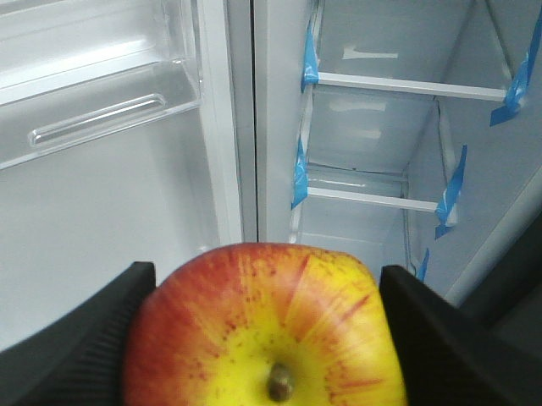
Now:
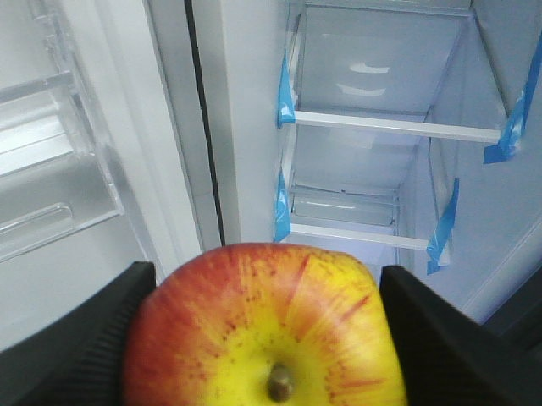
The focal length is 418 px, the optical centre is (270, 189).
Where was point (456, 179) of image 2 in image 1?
[463, 146]
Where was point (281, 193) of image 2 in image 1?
[300, 158]
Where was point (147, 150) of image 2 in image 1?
[212, 69]
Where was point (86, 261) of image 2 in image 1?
[147, 180]
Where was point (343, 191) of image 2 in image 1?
[354, 169]
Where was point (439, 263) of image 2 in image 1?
[446, 224]
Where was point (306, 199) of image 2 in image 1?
[319, 176]
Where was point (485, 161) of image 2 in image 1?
[491, 124]
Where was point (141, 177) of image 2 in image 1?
[205, 92]
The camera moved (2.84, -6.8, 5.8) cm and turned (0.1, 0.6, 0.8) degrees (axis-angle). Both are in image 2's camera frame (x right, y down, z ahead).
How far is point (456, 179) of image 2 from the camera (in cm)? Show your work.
Match in image 1: (463, 146)
Lens distortion: small
With the camera's turn undone = (463, 146) rotated by (-0.1, -0.6, -0.8) degrees = (457, 144)
Shift in y = 144 - 179 = -35 px
Pixels from centre = 144 - 189 = -45 px
Depth = (focal length * move down - pixels from centre * move ahead) / shift = (418 * (-6.8) - (-45) * 5.8) / (-35) = (-2842.4 - (-261)) / (-35) = -2581.4 / (-35) = 73.8 cm
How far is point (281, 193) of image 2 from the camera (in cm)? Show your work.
Match in image 1: (300, 158)
Lens distortion: small
With the camera's turn undone = (300, 158) rotated by (-0.1, -0.6, -0.8) degrees = (295, 158)
Shift in y = 158 - 193 = -35 px
Pixels from centre = 158 - 189 = -31 px
Depth = (focal length * move down - pixels from centre * move ahead) / shift = (418 * (-6.8) - (-31) * 5.8) / (-35) = (-2842.4 - (-179.8)) / (-35) = -2662.6 / (-35) = 76.1 cm
